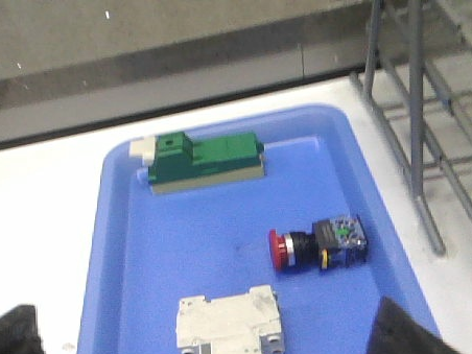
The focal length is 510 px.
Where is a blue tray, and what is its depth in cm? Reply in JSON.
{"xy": [163, 248], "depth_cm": 48.4}
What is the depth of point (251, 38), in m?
0.572
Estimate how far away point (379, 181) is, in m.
0.491
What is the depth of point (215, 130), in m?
0.544
